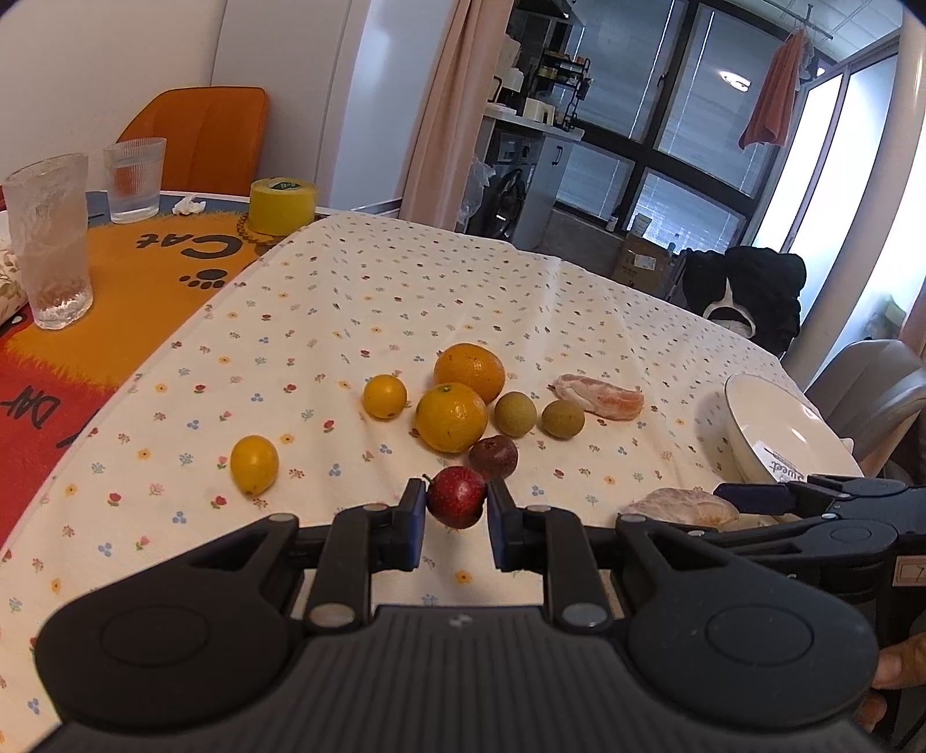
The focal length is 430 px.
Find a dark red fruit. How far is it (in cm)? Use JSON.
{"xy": [492, 456], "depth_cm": 22.3}
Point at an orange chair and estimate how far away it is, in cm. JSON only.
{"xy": [204, 138], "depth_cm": 78.9}
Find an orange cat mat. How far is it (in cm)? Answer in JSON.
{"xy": [117, 289], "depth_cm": 28.2}
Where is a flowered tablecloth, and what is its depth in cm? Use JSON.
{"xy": [405, 289], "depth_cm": 38.4}
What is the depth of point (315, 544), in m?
0.09
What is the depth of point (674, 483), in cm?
26.8
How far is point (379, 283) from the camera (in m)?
0.38
